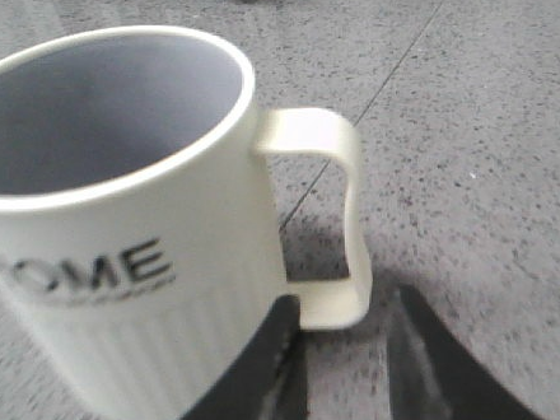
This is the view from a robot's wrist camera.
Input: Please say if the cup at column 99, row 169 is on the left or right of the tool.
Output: Left.
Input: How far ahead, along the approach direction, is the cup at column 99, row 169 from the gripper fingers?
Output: 7.7 cm.
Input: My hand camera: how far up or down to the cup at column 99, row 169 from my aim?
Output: Up 0.3 cm.
